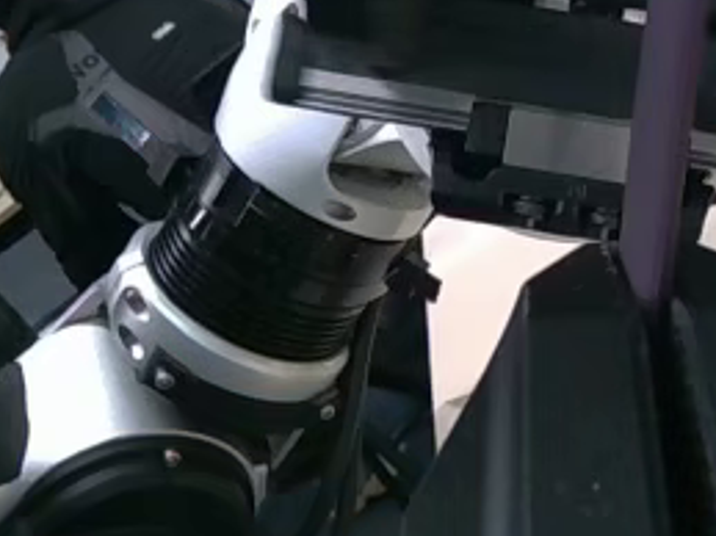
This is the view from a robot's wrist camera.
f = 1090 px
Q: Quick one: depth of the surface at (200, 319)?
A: 270 millimetres
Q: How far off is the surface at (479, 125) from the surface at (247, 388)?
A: 153 millimetres
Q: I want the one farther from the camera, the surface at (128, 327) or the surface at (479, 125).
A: the surface at (128, 327)
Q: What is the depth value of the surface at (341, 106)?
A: 134 millimetres
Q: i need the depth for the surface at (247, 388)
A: 272 millimetres
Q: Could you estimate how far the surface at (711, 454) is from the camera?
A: 65 millimetres
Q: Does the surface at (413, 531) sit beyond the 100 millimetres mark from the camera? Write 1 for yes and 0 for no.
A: 0
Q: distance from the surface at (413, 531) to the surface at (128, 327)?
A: 220 millimetres
